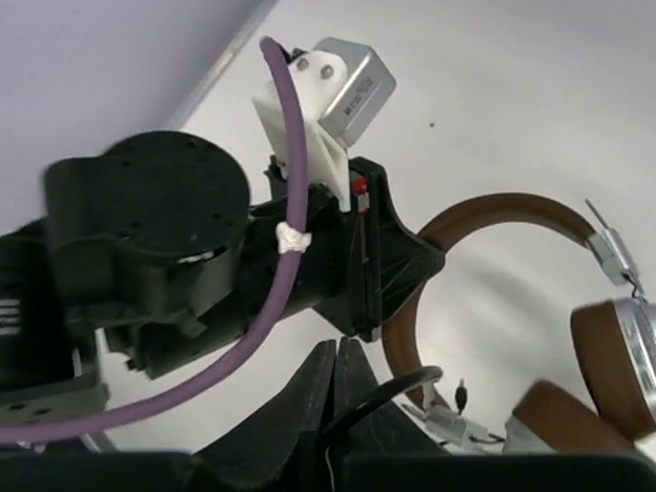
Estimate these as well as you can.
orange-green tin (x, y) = Not in view
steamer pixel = Not in frame
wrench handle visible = Nope
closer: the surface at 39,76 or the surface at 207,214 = The surface at 207,214
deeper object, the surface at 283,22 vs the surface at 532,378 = The surface at 283,22
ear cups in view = Yep
